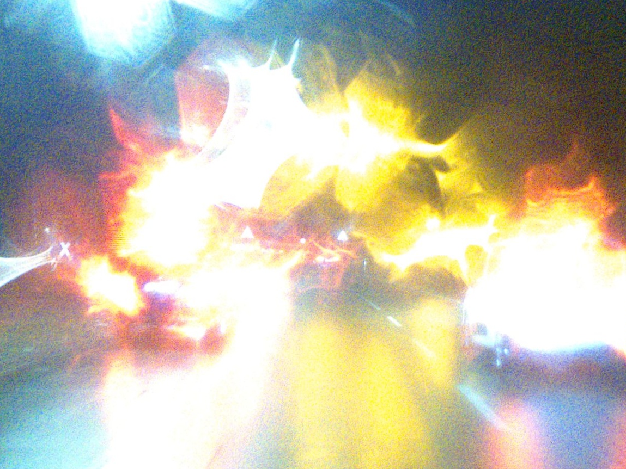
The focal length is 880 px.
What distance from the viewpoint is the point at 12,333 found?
1599cm

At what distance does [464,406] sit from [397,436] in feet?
5.02

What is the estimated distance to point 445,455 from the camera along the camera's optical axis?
6.82 meters

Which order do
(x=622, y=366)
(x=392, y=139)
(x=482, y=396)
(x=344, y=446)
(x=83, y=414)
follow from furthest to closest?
(x=392, y=139) → (x=622, y=366) → (x=482, y=396) → (x=83, y=414) → (x=344, y=446)

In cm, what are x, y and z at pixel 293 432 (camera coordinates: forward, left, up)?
(770, 17, -166)

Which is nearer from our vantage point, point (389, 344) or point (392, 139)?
point (389, 344)

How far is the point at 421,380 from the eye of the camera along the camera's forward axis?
11.0 metres

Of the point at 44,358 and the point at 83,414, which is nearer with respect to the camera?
the point at 83,414

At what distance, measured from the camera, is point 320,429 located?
25.9 feet

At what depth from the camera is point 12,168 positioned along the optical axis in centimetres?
4826

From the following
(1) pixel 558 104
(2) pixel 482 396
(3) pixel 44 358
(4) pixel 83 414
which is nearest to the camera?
(4) pixel 83 414

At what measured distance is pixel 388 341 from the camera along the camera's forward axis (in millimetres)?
16186

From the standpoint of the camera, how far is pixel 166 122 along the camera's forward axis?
96.9 ft

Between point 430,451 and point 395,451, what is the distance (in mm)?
347

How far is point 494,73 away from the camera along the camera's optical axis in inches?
1485

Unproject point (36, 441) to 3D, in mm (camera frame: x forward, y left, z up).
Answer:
(7525, 2313, -1661)

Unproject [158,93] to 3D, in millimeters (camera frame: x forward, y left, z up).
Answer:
(29416, 5019, 4388)

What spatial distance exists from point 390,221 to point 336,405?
68.3 meters

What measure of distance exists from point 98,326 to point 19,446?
10.5 meters

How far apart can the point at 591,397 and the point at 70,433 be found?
6.17 meters

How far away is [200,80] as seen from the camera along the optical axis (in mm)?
29641

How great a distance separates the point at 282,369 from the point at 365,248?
65.4m
